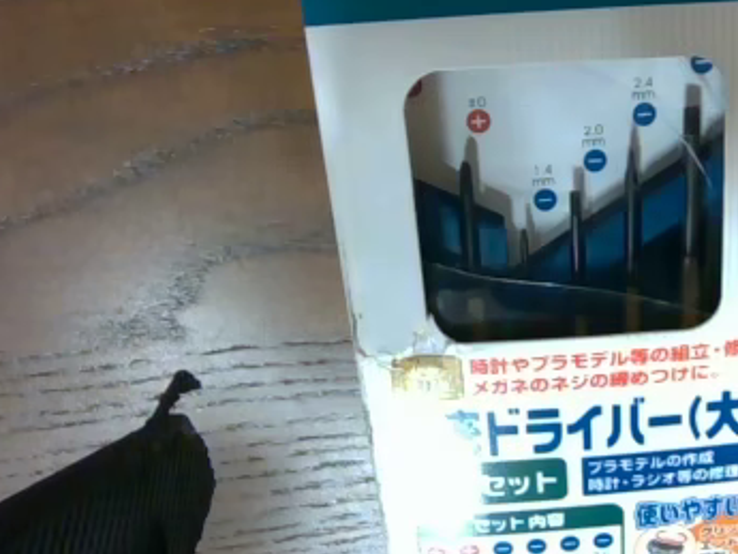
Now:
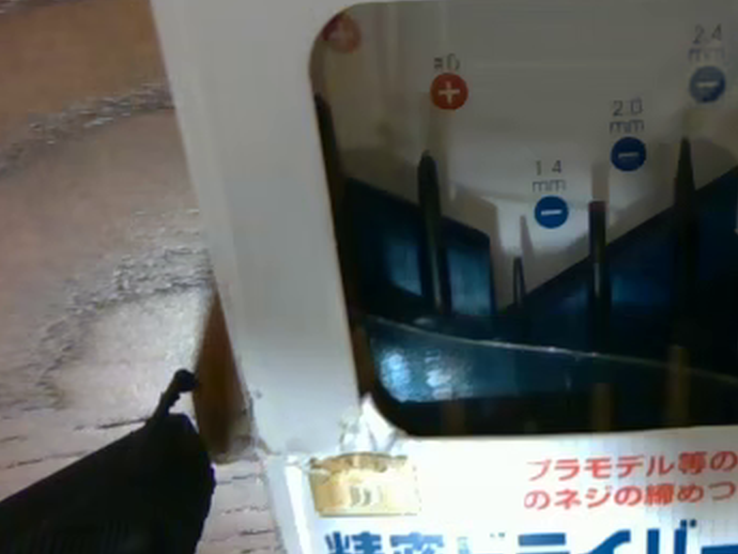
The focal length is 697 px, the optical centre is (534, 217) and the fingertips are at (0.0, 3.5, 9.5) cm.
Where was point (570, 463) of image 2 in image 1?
[561, 357]
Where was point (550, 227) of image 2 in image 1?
[545, 210]
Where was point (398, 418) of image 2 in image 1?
[450, 330]
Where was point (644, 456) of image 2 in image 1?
[608, 352]
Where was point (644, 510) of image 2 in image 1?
[610, 390]
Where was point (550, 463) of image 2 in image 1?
[548, 358]
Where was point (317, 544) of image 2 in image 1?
[395, 421]
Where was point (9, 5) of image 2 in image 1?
[178, 57]
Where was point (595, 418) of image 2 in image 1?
[577, 328]
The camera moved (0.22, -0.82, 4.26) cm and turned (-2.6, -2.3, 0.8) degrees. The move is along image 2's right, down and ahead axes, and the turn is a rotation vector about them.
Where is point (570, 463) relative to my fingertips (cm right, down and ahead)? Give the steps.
Match in image 1: (561, 357)
Lens distortion: small
Corrected for the turn = (561, 357) rotated by (2.6, 2.3, -0.8) degrees = (590, 324)
Shift in y = 324 − 463 = -139 px
Pixels from centre = 324 − 217 = 107 px
Depth = (focal length × move down − pixels from centre × move ahead) / shift = (697 × (-0.82) − 107 × 4.26) / (-139) = (-571.54 − 455.82) / (-139) = -1027.36 / (-139) = 7.4 cm
Right of the camera = (x − centre x) × depth / focal length = (570 − 534) × 7.4 / 697 = 0.4 cm
Down from the camera = (y − centre y) × depth / focal length = (463 − 217) × 7.4 / 697 = 2.6 cm
Offset = (right, down, depth) − fingertips = (0.4, 2.6, 7.4) − (0.0, 3.5, 9.5) = (0.4, -0.9, -2.1) cm
Between the fingers? maybe
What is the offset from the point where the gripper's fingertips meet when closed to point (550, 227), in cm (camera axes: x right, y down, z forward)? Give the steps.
Match in image 1: (545, 210)
Lens distortion: small
Corrected for the turn = (545, 210) rotated by (2.6, 2.3, -0.8) degrees = (573, 178)
Shift in y = 178 − 227 = -49 px
Pixels from centre = 178 − 217 = -39 px
Depth = (focal length × move down − pixels from centre × move ahead) / shift = (697 × (-0.82) − (-39) × 4.26) / (-49) = (-571.54 − (-166.14)) / (-49) = -405.4 / (-49) = 8.3 cm
Right of the camera = (x − centre x) × depth / focal length = (550 − 534) × 8.3 / 697 = 0.2 cm
Down from the camera = (y − centre y) × depth / focal length = (227 − 217) × 8.3 / 697 = 0.1 cm
Offset = (right, down, depth) − fingertips = (0.2, 0.1, 8.3) − (0.0, 3.5, 9.5) = (0.2, -3.4, -1.2) cm
Between the fingers? no
